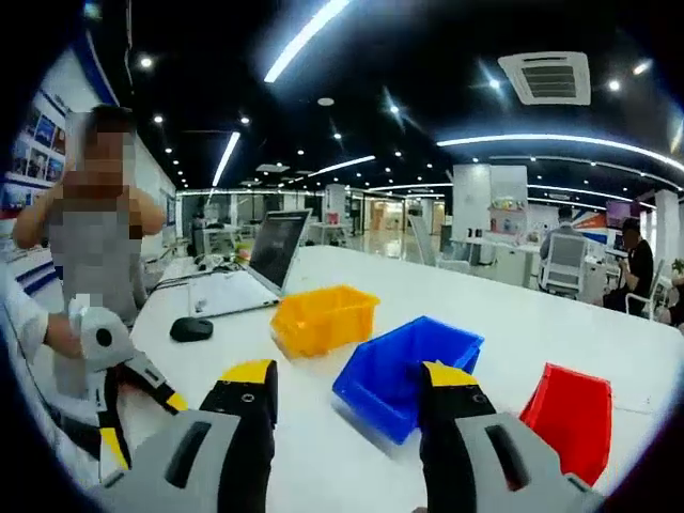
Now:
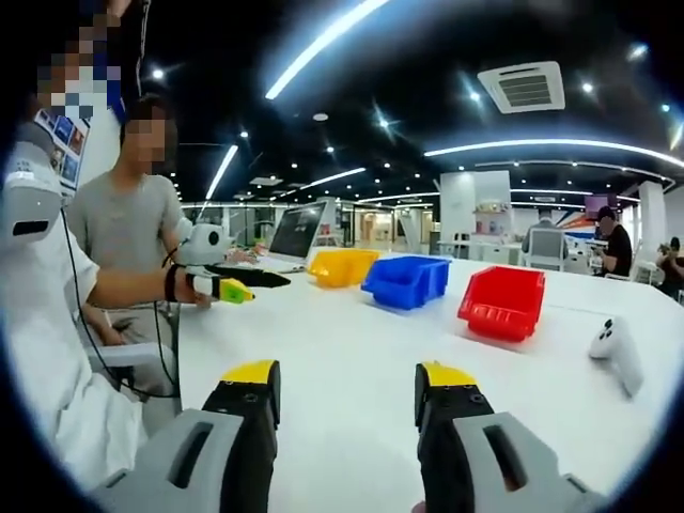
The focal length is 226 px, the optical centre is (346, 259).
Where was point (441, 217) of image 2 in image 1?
[454, 210]
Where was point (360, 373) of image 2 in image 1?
out of view
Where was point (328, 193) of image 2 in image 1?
[337, 181]
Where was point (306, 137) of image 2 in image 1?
[311, 122]
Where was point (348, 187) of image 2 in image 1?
[358, 175]
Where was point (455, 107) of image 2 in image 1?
[472, 95]
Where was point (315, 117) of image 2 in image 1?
[320, 101]
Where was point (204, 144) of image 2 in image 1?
[204, 131]
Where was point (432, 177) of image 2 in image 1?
[445, 168]
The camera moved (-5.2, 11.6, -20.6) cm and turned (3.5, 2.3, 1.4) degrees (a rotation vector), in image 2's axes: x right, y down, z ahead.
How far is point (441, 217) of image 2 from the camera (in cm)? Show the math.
Match in image 1: (454, 210)
Lens distortion: too large to triangulate
Depth ≈ 499.3 cm
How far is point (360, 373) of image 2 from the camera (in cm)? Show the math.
Match in image 1: out of view, so can't triangulate
Depth ≈ 20.7 cm
